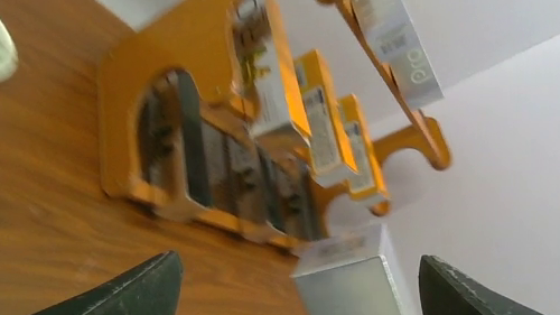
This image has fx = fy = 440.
Q1. Would you say the box @ x=332, y=154 is left or right of the gripper?
A1. Right.

Q2. Report the distance the box @ x=332, y=154 lies ahead of the fingertips along the gripper's heading.
A2. 31.3 cm.

